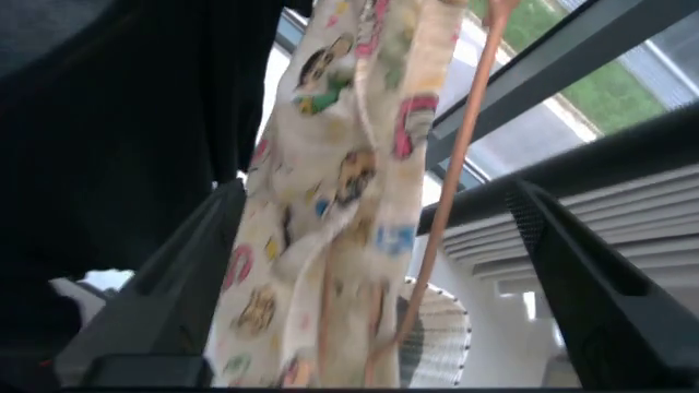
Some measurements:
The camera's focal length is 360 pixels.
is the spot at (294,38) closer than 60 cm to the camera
No
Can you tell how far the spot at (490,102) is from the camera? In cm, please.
96.2
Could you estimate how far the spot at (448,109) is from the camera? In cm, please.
126.9
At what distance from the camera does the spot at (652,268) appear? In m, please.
0.829
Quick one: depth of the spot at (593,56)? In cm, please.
74.1
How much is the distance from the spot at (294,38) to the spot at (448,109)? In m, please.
0.600
